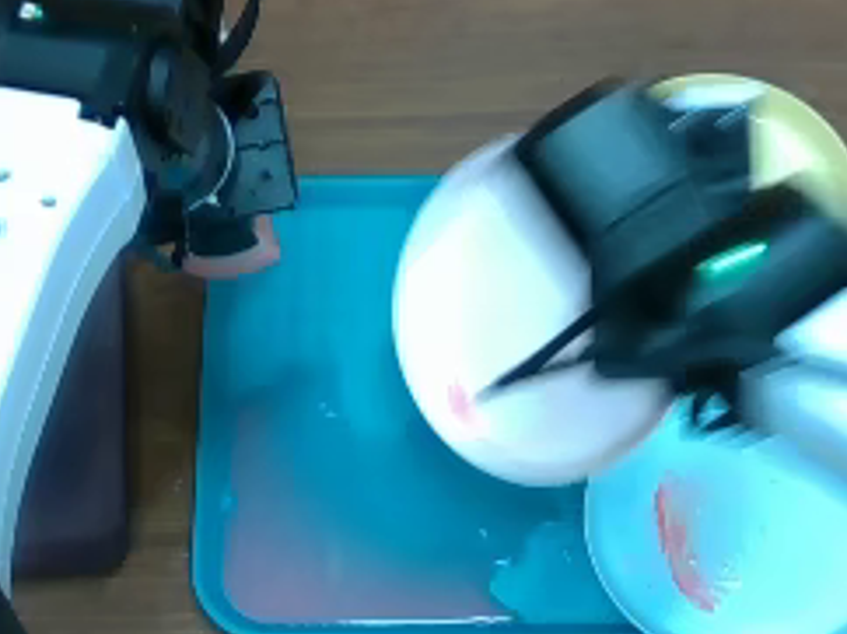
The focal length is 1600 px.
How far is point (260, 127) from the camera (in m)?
0.74
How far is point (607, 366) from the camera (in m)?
0.72
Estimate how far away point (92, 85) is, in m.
0.55
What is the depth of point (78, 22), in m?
0.56
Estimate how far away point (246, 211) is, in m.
0.74
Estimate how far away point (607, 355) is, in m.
0.72
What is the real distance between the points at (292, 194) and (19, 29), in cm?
19.8
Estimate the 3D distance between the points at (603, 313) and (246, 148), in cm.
18.2
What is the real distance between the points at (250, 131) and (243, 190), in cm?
2.8
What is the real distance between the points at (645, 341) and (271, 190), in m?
0.25
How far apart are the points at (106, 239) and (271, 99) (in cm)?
20.6
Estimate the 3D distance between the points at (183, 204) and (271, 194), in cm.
4.8
